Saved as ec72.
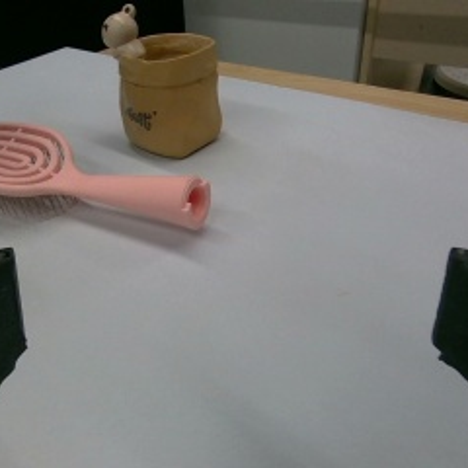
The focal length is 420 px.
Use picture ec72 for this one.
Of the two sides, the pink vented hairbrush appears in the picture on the left.
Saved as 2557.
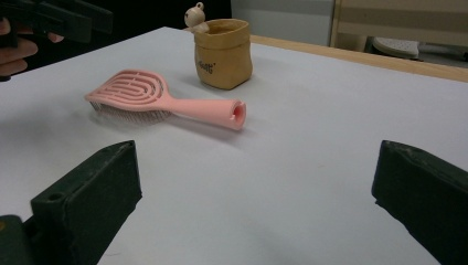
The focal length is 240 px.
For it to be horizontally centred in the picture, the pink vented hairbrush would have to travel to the right.
